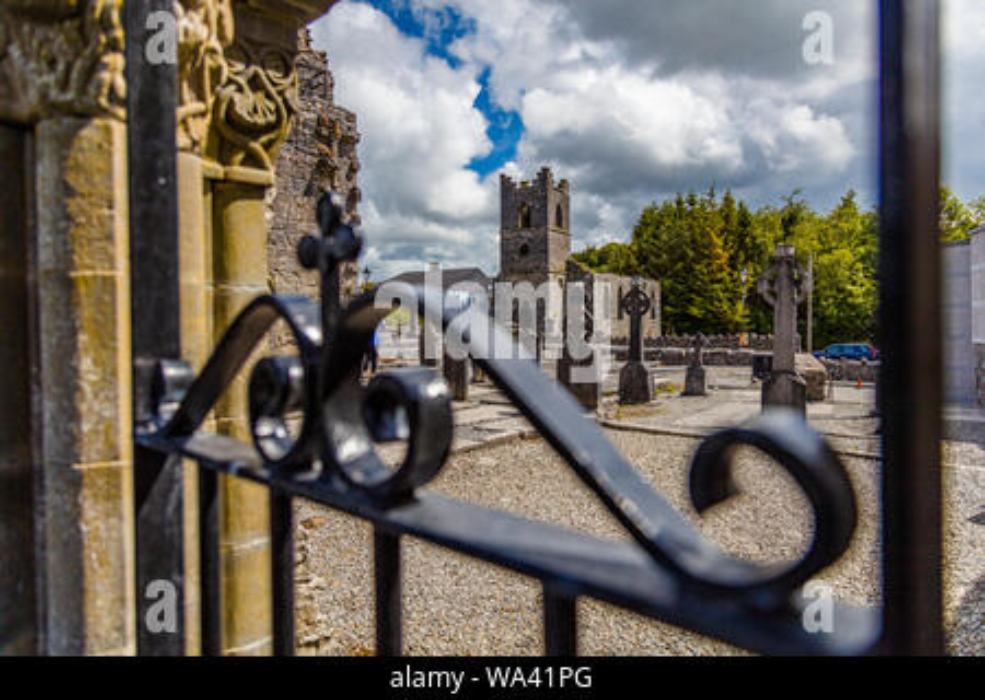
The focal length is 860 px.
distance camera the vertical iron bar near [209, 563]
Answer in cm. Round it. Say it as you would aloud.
one hundred twenty-four centimetres

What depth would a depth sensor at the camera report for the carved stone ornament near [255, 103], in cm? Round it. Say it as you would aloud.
one hundred sixty-three centimetres

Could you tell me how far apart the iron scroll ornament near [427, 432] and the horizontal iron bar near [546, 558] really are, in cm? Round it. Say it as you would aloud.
seventeen centimetres

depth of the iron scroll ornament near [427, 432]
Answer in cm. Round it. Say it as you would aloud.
eighty-seven centimetres

